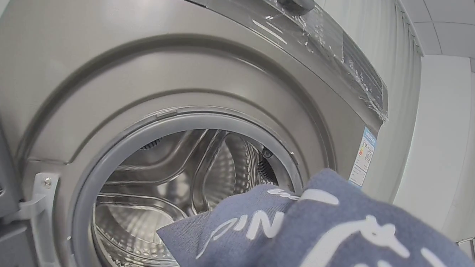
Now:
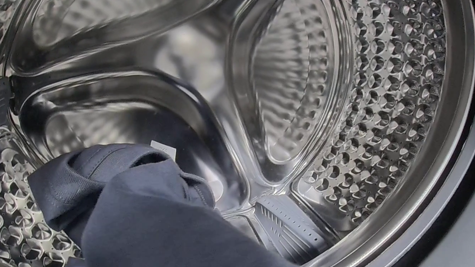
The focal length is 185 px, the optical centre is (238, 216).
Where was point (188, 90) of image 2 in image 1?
[172, 203]
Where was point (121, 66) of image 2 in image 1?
[142, 193]
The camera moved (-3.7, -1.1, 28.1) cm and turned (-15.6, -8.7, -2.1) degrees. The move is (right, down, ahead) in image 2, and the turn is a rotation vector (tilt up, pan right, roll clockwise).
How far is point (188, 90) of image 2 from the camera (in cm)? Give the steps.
In image 1: (172, 203)
Lens distortion: too large to triangulate
Estimated depth ≈ 19.8 cm
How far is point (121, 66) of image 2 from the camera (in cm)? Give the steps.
In image 1: (142, 193)
Lens distortion: too large to triangulate
Estimated depth ≈ 15.5 cm
